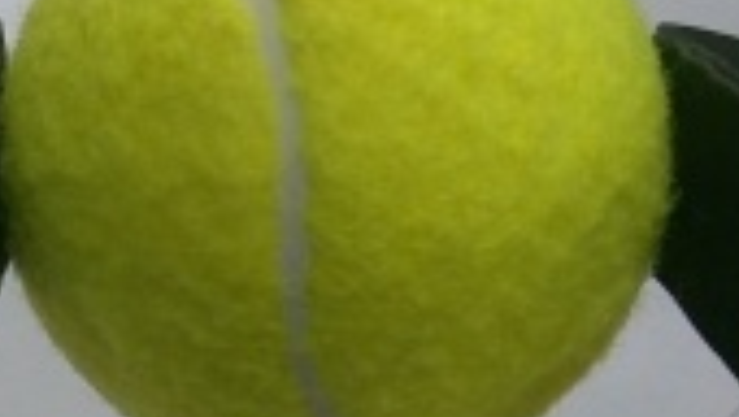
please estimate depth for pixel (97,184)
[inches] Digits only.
3.2

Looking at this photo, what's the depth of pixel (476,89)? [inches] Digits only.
3.1

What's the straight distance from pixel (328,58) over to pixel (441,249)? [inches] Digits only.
0.7

